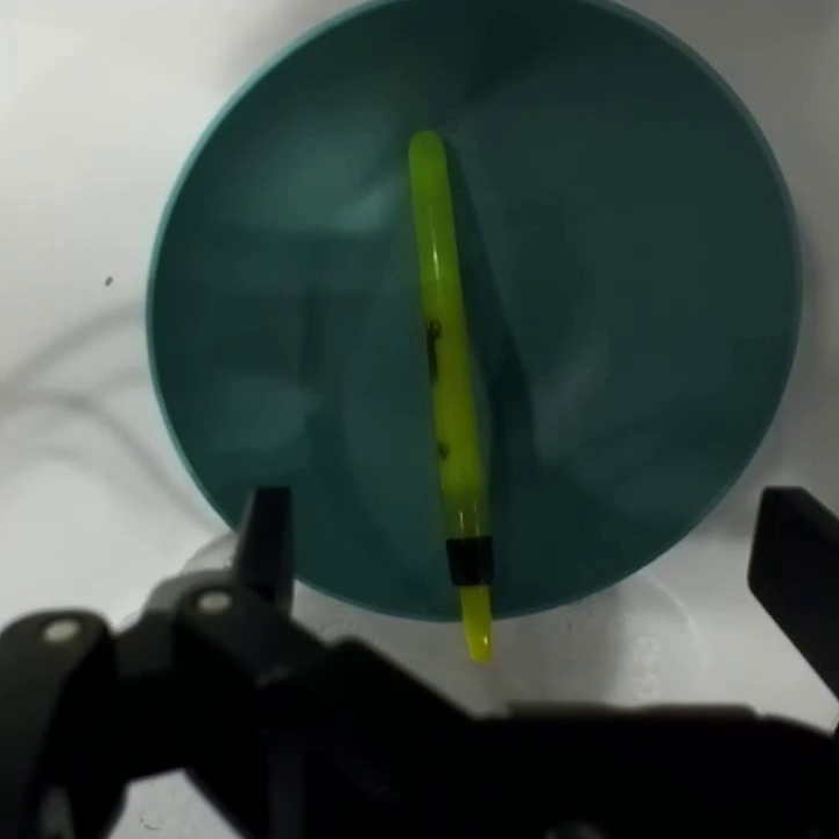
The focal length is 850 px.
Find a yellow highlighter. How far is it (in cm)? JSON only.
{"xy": [453, 406], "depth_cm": 26.6}
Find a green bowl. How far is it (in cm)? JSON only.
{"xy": [625, 213], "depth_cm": 26.6}
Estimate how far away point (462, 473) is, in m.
0.268
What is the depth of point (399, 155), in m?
0.266
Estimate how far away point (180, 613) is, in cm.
11.3
